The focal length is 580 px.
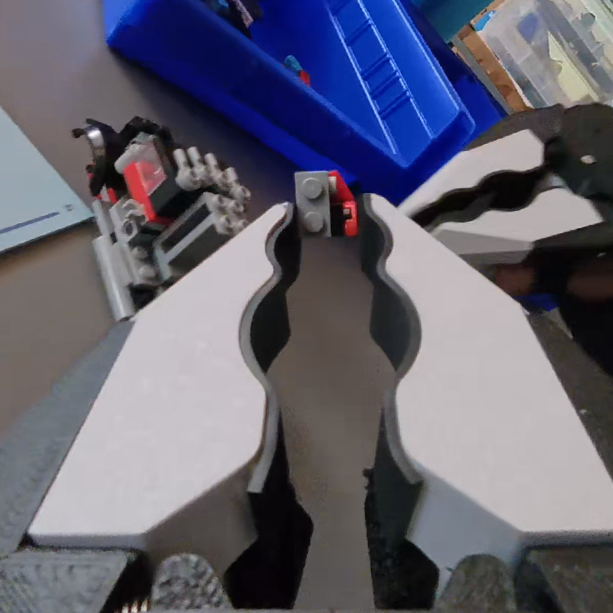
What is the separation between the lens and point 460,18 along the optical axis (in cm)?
70.8

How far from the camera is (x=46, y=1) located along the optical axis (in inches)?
10.53

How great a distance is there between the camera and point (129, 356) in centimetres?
9.0

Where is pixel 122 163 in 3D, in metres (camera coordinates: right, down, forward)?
(-0.063, -0.050, 0.199)

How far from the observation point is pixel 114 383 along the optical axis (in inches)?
3.37

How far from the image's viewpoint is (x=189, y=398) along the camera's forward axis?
8.3 cm

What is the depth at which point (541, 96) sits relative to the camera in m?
1.60

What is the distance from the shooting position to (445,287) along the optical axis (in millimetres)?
101

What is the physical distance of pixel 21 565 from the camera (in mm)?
65

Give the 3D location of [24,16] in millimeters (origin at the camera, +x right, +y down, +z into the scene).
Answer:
(-122, -128, 249)

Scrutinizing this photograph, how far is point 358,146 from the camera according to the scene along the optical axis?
35.5 cm

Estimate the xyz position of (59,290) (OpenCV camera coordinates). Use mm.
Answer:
(-77, -6, 186)
